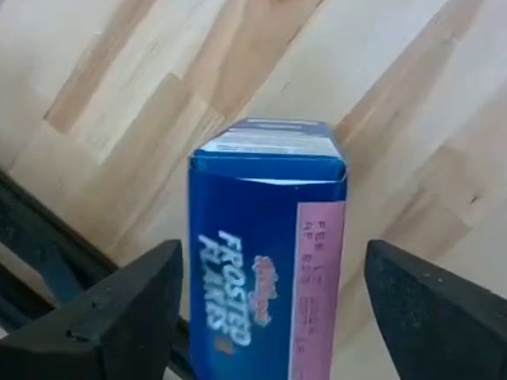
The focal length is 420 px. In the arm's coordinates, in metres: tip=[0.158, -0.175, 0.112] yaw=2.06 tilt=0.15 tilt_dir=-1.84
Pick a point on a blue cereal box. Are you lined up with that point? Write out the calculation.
Blue cereal box: pixel (268, 170)
Where the gripper would land: (275, 257)
Offset right in the picture ≈ -0.002 m
Offset up in the picture ≈ 0.024 m
Picture right, in the arm's axes = (cos(yaw), sin(yaw)) = (cos(2.06), sin(2.06)) = (-0.470, 0.883)
Picture up, in the arm's axes = (-sin(yaw), cos(yaw)) = (-0.883, -0.470)
Move = offset right × picture right + offset up × picture up = -0.002 × (-0.470, 0.883) + 0.024 × (-0.883, -0.470) = (-0.020, -0.013) m
New position = tip + move = (0.158, -0.175) + (-0.020, -0.013) = (0.138, -0.188) m
Length of the move = √((-0.020)² + (-0.013)²) = 0.024 m
Lined up (within 0.02 m)? 0.024 ≥ 0.02, so no
